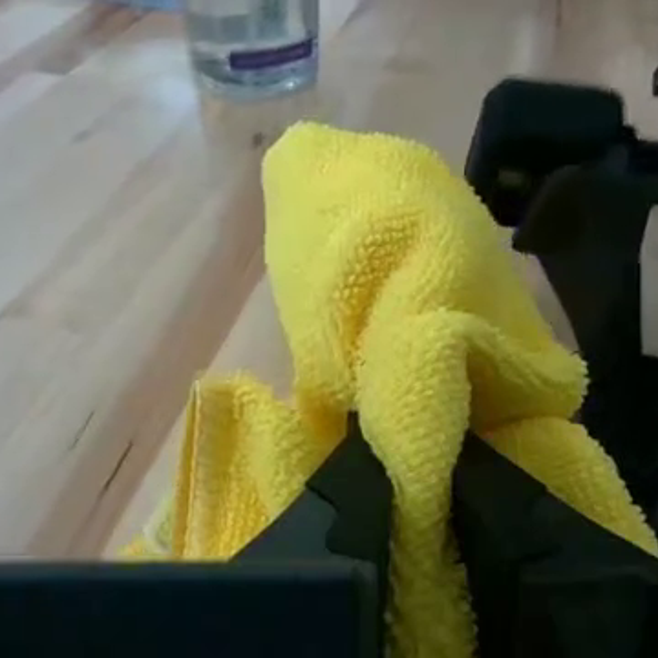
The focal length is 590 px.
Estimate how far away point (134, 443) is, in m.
0.21
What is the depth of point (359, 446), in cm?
8.9
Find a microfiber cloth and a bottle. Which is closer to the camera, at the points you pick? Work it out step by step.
Microfiber cloth: pixel (426, 350), depth ≈ 8.4 cm
Bottle: pixel (251, 35), depth ≈ 33.5 cm
Depths: 8.4 < 33.5
Closer to the camera: microfiber cloth
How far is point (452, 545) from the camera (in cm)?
7.6
